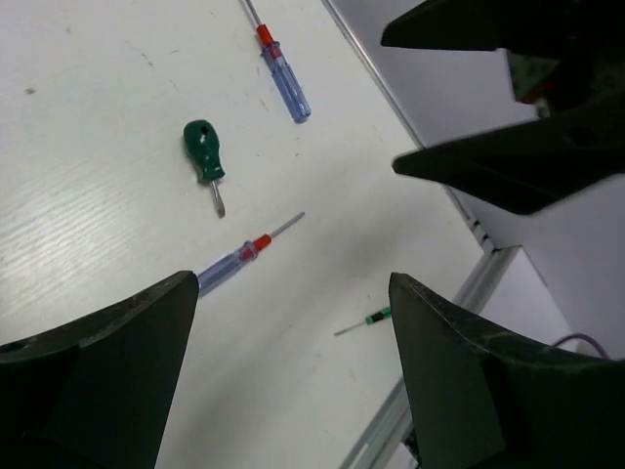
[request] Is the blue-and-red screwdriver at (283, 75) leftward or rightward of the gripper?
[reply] Left.
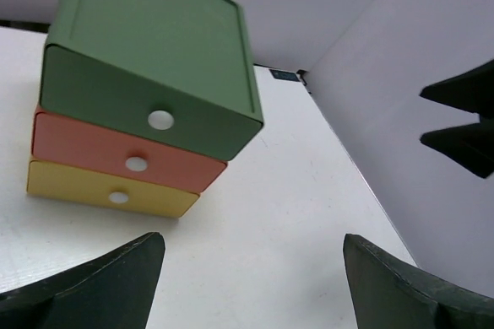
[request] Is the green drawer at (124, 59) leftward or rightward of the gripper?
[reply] Left.
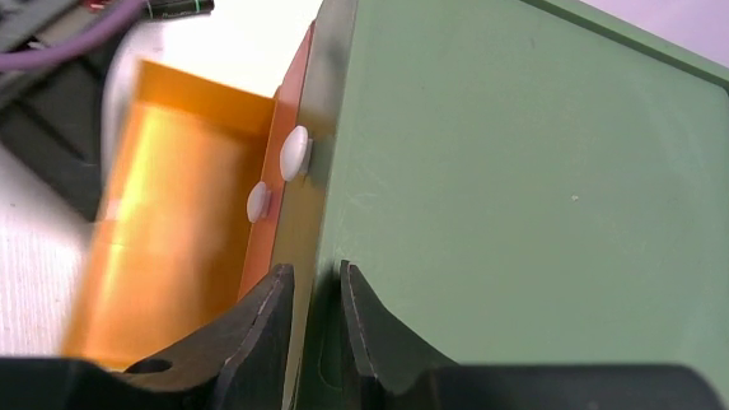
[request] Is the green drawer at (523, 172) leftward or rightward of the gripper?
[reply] Right.
